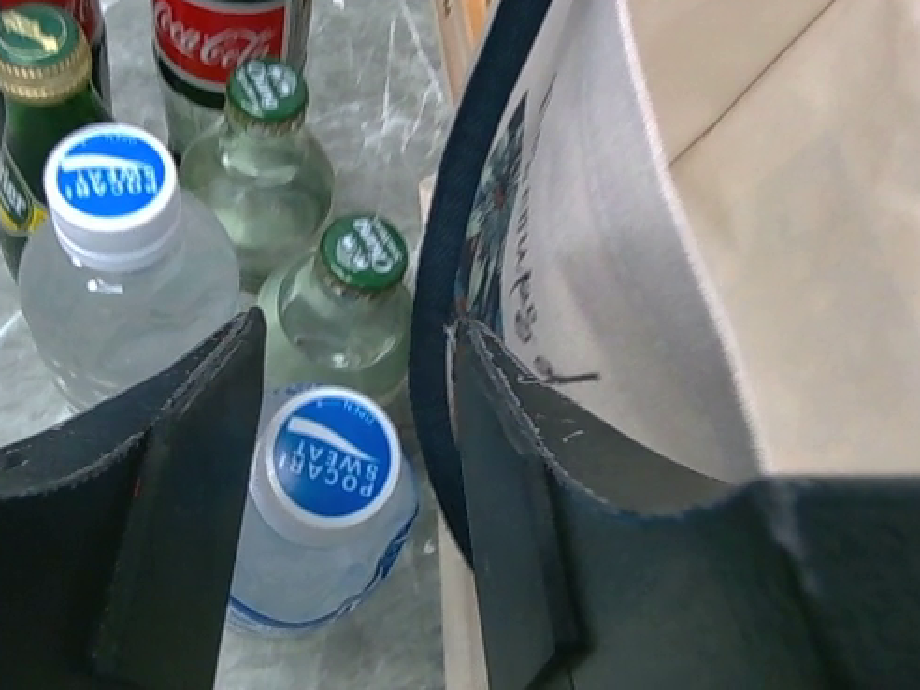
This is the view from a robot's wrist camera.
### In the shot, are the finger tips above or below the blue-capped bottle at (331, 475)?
Above.

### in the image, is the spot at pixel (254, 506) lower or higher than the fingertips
Lower.

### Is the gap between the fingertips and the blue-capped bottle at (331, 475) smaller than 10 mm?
No.

